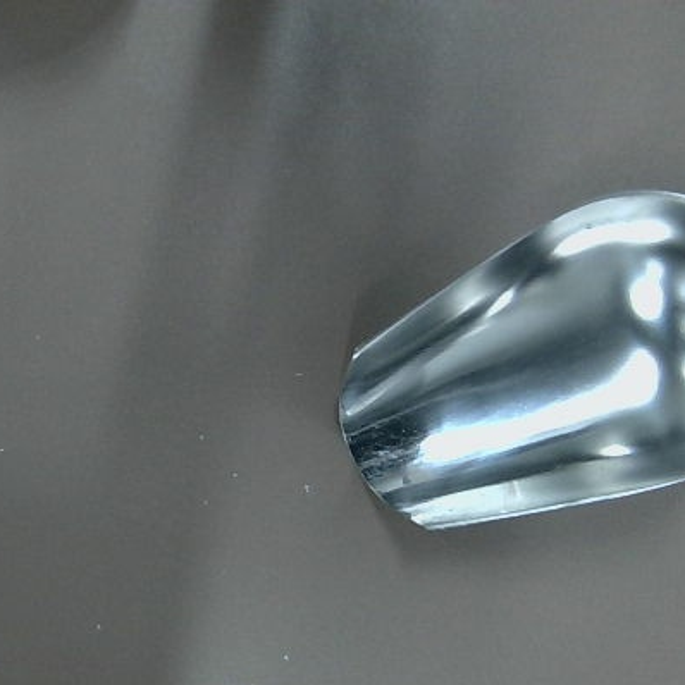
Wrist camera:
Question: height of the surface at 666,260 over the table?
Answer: 47 millimeters

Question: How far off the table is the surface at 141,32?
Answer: 0 millimeters

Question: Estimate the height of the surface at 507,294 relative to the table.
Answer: 20 millimeters

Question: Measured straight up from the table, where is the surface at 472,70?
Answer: 0 millimeters

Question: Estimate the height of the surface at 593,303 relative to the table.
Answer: 37 millimeters

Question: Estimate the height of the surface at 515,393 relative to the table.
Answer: 24 millimeters

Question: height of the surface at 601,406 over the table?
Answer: 34 millimeters

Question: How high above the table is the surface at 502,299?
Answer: 20 millimeters

